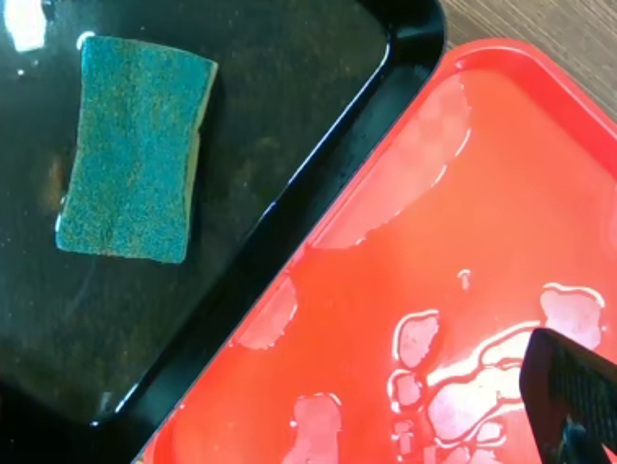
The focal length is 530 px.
In the direction the fingers point, how far is the black tray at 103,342 ahead of the jaws? In centimeters, please.

12.5 cm

what sideways move puts the gripper in line with the black tray? In centimeters, please.

7.6 cm to the left

how far ahead of the gripper tips is the green sponge along its axis
In centimeters, please.

13.4 cm

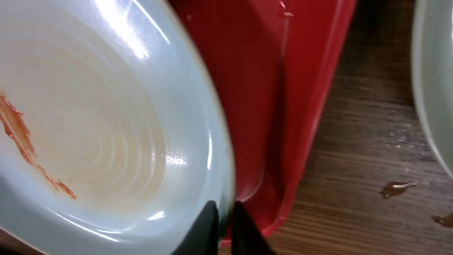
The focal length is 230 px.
In the direction the fingers point, how far is the red tray at 249,92 ahead of the jaws? In centimeters, please.

1.7 cm

what sideways move puts the gripper in line with the red tray at 249,92? In centimeters, please.

1.0 cm to the right

